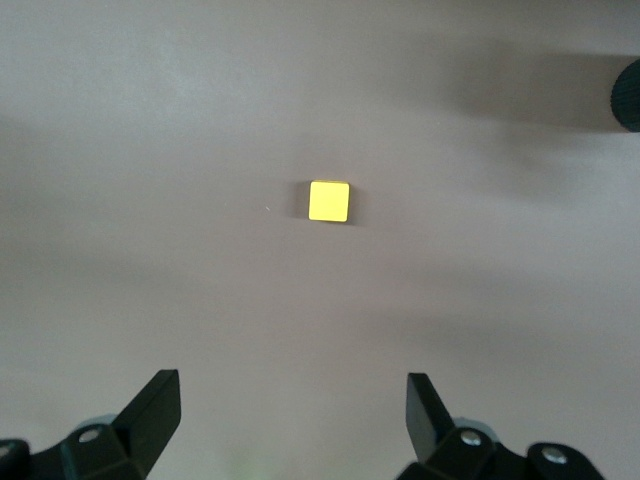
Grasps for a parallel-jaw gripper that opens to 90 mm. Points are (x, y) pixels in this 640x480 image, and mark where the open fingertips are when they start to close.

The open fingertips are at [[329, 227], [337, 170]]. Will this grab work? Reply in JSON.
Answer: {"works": true}

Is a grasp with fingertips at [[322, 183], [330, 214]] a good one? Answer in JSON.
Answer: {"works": false, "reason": "too_narrow"}

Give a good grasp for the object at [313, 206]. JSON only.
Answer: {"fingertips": [[304, 197], [354, 201]]}

